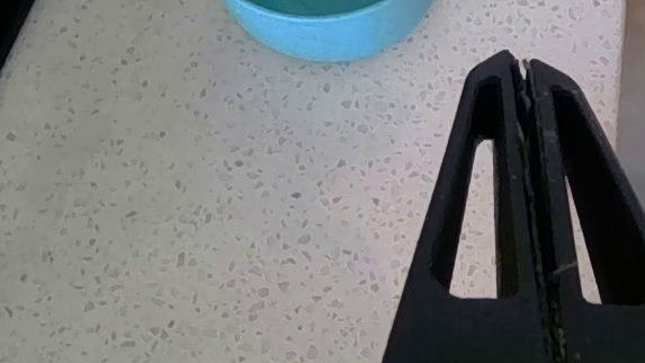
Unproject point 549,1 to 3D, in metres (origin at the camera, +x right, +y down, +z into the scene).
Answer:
(0.117, -0.093, 0.357)

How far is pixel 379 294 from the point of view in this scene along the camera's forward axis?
0.323m

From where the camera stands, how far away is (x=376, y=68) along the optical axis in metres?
0.360

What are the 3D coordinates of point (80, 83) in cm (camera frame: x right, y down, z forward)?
(-11.7, -4.9, 38.0)

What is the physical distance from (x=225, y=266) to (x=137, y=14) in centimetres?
14.4

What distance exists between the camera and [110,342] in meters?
0.335

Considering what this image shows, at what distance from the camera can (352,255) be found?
33.1 centimetres

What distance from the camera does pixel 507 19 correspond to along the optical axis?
1.174 ft

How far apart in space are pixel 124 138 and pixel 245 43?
0.241 feet

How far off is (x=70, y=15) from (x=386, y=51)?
0.165m

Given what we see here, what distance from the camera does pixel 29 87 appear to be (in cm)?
38.4

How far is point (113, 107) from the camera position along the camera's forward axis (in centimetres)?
37.3

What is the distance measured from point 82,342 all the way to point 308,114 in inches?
5.44

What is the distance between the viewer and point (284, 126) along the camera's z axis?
35.6cm

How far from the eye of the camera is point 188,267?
341 mm

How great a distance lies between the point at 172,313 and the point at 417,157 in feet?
0.416

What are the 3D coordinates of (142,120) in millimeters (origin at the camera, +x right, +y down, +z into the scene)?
(-85, -31, 368)

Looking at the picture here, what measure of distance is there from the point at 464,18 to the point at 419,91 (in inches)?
1.88
